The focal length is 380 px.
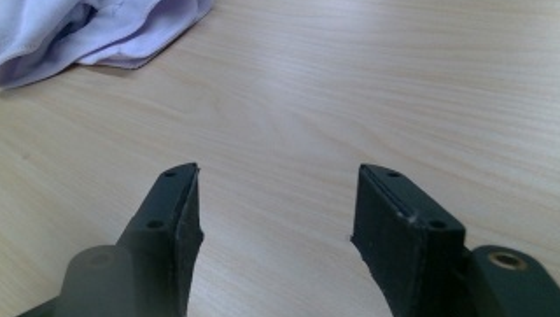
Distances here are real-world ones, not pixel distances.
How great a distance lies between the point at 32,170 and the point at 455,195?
244 millimetres

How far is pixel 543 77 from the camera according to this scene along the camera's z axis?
22.9cm

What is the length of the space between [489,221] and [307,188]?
0.080 m

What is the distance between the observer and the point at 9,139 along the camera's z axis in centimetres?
25.6

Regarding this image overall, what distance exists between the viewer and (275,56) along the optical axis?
28.2 cm

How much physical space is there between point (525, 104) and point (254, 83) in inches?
6.19

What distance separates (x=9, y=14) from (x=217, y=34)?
0.563 ft

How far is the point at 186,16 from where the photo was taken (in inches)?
12.71

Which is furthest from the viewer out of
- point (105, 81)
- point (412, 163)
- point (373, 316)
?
point (105, 81)

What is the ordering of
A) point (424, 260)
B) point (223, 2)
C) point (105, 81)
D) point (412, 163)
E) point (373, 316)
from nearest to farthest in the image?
point (424, 260), point (373, 316), point (412, 163), point (105, 81), point (223, 2)

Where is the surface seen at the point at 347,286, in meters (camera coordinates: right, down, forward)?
(0.027, 0.052, 0.156)

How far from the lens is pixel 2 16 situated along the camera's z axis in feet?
0.961

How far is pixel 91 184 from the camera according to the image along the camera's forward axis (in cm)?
21.4

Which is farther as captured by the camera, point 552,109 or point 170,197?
point 552,109

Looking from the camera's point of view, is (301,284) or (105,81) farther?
(105,81)

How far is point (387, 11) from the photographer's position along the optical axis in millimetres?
305

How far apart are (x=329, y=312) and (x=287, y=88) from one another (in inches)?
5.88

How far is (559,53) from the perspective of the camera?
0.794 feet

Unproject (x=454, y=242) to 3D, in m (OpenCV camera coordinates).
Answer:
(0.031, 0.015, 0.070)

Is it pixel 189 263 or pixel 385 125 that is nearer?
pixel 189 263

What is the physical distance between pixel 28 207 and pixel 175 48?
17.1cm

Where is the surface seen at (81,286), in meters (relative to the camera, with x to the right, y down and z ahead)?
(-0.032, 0.021, 0.058)

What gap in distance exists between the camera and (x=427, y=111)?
0.221 meters
